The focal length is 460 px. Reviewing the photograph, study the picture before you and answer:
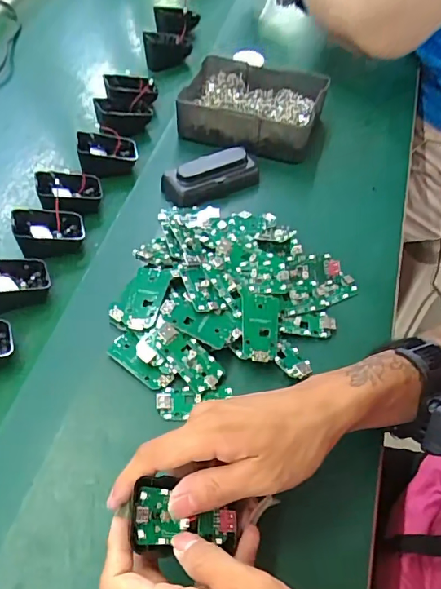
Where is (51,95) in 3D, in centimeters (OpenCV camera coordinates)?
(-28.2, -31.9, 81.0)

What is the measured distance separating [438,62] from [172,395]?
1.983ft

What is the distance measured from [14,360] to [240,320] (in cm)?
20.6

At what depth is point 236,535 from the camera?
0.861 ft

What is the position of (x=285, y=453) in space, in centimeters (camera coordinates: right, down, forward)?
(3.8, 9.3, 25.7)

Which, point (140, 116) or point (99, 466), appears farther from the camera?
point (140, 116)

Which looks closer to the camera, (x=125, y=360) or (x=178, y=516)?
(x=178, y=516)

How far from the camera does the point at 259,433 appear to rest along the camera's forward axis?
0.842 feet

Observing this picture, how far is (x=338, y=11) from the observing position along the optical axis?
694mm

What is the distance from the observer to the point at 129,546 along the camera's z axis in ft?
0.752

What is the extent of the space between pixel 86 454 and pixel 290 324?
0.692 ft

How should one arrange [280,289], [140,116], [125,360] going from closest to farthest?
[125,360] → [280,289] → [140,116]

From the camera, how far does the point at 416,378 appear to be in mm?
325

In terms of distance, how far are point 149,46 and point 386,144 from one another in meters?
0.365

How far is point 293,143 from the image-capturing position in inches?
23.13

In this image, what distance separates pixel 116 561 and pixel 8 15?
1.003 meters

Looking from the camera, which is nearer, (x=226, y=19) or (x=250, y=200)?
(x=250, y=200)

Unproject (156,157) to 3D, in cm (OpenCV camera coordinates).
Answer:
(-8.0, -15.9, 59.4)

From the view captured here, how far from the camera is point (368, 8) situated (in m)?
0.682

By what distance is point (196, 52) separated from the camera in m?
0.821

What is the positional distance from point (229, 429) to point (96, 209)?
0.347 m

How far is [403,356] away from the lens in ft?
1.102

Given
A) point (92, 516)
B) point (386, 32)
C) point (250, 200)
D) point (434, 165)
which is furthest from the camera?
point (434, 165)
